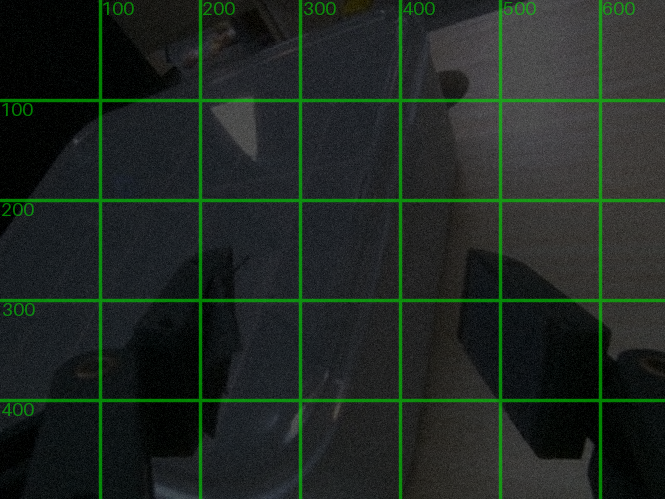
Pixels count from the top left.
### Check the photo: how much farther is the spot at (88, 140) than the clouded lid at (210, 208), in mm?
123

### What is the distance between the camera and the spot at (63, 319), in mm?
237

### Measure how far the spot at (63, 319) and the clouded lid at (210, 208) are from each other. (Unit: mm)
101

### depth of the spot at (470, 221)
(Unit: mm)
246

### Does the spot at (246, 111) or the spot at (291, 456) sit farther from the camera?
spot at (246, 111)

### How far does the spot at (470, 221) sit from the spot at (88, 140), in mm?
312

